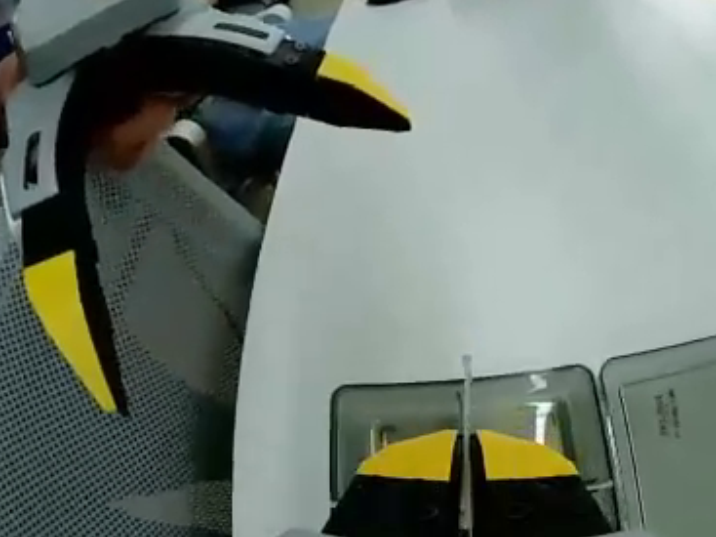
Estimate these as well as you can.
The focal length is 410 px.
What depth would a depth sensor at the camera report for point (x=203, y=528)?
A. 0.10 metres
B. 0.15 metres
C. 0.31 metres
D. 0.21 metres
D
I need the actual distance from point (x=192, y=364) to point (x=352, y=223), not the on-screen one.
A. 0.08 metres
B. 0.15 metres
C. 0.27 metres
B
Which of these two is further from the camera: point (x=352, y=223), point (x=192, y=364)?
A. point (x=352, y=223)
B. point (x=192, y=364)
A
How far from the camera would you say point (x=361, y=321) is?
A. 0.13 metres
B. 0.25 metres
C. 0.04 metres
D. 0.07 metres
B
